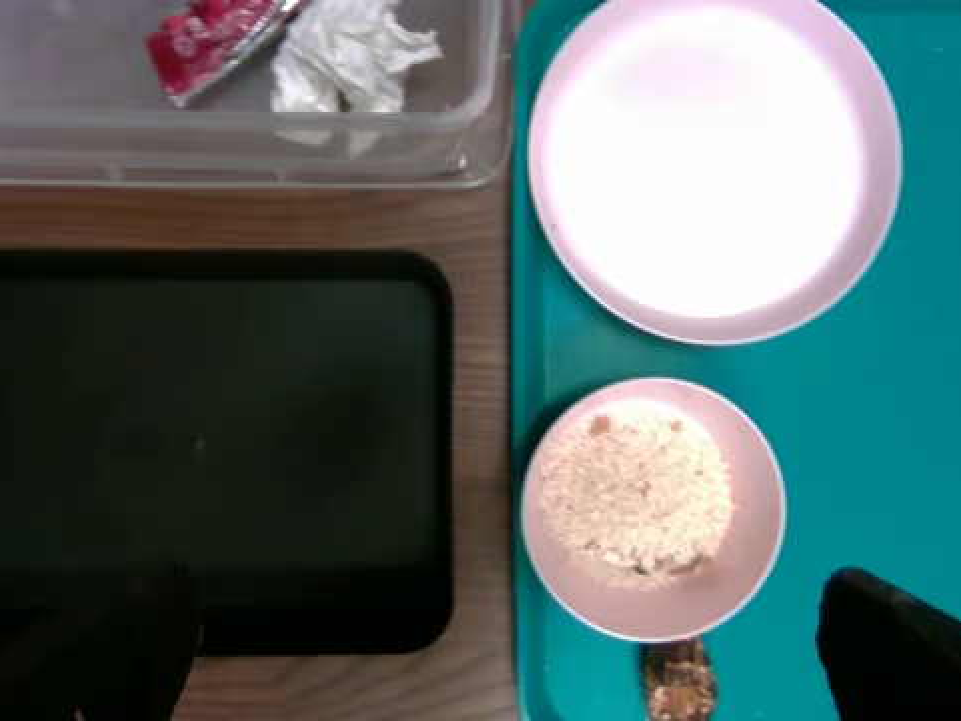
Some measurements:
Please give the horizontal and the vertical move that line up the jaws with the red wrapper at column 211, row 37.
Answer: 5.5 inches to the left and 3.0 inches up should do it.
Tell me the distance between the camera and the red wrapper at column 211, row 37.
Answer: About 11.7 inches.
